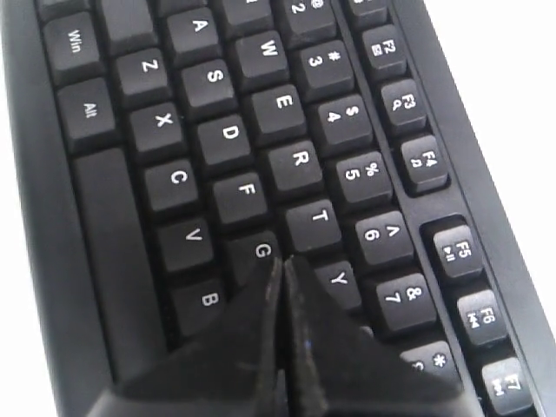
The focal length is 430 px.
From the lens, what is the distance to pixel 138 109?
0.135 m

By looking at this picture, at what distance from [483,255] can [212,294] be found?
0.263 ft

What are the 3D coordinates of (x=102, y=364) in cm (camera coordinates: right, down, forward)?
(-5.0, 5.0, 12.5)

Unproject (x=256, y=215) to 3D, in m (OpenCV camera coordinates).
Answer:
(-0.006, 0.008, 0.128)

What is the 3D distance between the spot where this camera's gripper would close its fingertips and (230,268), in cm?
2.0

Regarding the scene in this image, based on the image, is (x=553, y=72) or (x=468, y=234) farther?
(x=553, y=72)

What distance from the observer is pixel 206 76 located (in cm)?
13.6

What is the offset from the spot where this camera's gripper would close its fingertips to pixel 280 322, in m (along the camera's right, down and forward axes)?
(-0.001, -0.004, -0.022)

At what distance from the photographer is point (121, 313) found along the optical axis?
125 millimetres

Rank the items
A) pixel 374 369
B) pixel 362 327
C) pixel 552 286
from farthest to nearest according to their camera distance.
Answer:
pixel 552 286, pixel 362 327, pixel 374 369

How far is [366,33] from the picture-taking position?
13.7cm

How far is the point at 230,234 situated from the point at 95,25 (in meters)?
0.082

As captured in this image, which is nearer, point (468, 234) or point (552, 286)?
point (468, 234)

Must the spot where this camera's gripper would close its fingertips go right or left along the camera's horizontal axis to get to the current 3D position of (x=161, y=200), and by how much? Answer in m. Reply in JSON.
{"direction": "left", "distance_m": 0.037}

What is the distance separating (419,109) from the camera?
13.3 centimetres

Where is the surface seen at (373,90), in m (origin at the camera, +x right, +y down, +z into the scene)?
(0.031, -0.032, 0.136)

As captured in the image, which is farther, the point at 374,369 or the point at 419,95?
the point at 419,95

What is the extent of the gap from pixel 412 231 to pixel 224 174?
0.060 metres

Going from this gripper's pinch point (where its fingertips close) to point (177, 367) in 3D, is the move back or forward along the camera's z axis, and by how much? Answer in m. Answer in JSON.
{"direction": "back", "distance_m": 0.057}

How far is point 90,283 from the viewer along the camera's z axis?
0.129 metres

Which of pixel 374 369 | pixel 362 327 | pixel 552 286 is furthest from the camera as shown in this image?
pixel 552 286

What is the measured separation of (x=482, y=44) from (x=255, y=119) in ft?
0.313

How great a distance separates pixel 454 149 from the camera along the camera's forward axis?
0.133 m

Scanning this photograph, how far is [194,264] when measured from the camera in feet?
0.413

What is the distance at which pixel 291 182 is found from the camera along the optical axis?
129mm

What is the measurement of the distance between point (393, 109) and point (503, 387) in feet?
0.277

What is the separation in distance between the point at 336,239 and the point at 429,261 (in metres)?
0.028
